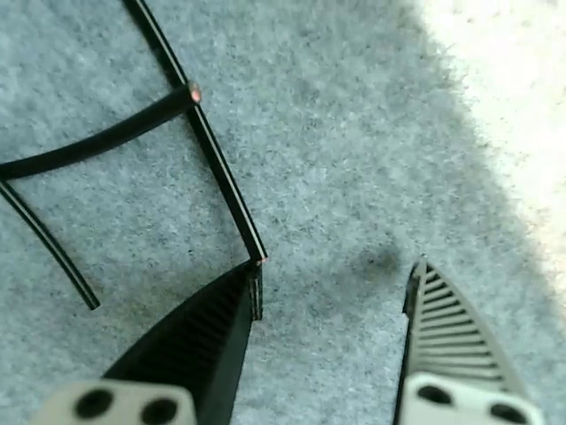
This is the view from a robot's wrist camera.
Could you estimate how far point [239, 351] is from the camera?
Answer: ~4.1 in.
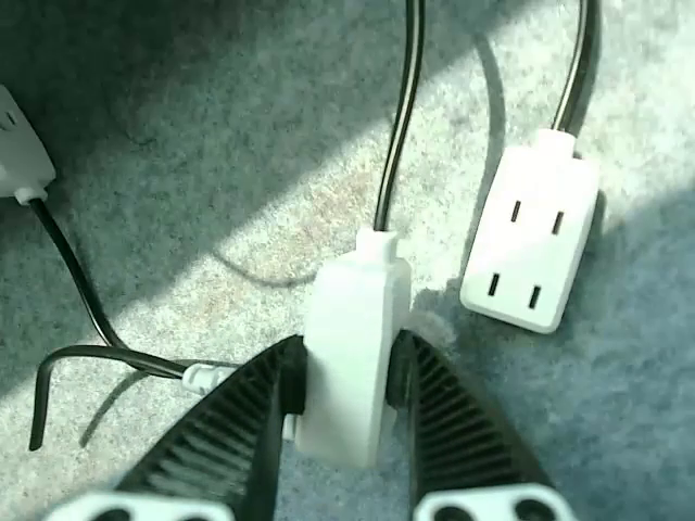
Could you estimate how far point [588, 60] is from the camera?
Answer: ~6.1 in.
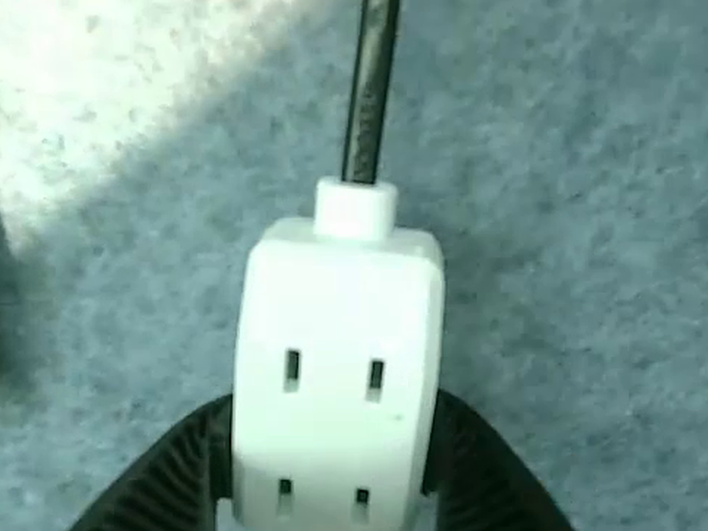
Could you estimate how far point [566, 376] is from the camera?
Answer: ~5.7 in.
